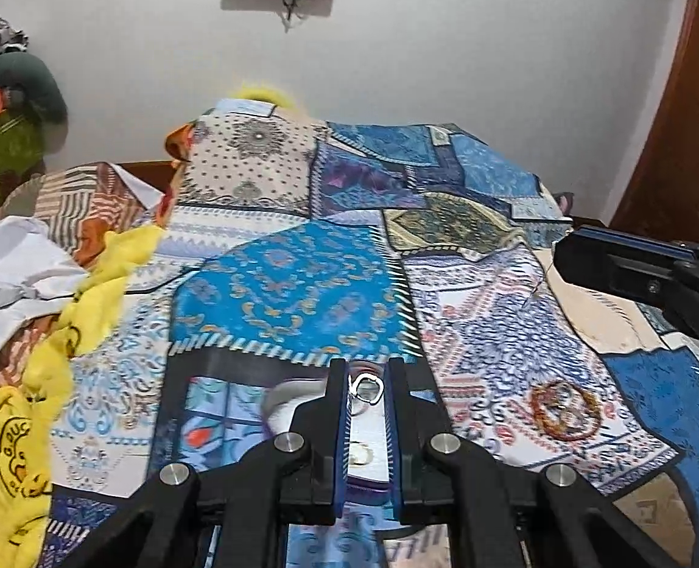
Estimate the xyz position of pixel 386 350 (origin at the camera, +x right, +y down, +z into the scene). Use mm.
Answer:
(33, 59, 325)

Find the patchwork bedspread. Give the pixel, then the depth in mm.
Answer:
(277, 287), 356 mm

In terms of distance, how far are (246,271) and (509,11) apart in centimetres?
161.3

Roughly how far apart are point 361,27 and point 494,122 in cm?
75.5

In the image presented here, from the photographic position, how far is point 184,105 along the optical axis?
1279 mm

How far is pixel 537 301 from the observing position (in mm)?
332

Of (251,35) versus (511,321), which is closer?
(511,321)

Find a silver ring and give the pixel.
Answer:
(367,390)

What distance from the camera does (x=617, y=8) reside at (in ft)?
3.676

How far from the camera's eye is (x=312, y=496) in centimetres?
6.8

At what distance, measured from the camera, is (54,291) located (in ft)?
1.629

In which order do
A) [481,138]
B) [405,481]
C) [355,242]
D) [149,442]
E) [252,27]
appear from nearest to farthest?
1. [405,481]
2. [149,442]
3. [355,242]
4. [252,27]
5. [481,138]

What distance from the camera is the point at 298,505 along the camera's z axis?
0.066 metres

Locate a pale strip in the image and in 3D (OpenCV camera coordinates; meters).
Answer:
(369, 465), at (0.011, 0.112, 0.212)

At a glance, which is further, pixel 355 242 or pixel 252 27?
pixel 252 27

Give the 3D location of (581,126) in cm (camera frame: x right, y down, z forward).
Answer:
(122.0, -83.4, 158.1)

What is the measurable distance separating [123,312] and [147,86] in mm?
1282

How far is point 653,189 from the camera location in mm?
1539

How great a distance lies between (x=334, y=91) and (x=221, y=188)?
1012 mm

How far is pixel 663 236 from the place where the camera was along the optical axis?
1460 millimetres
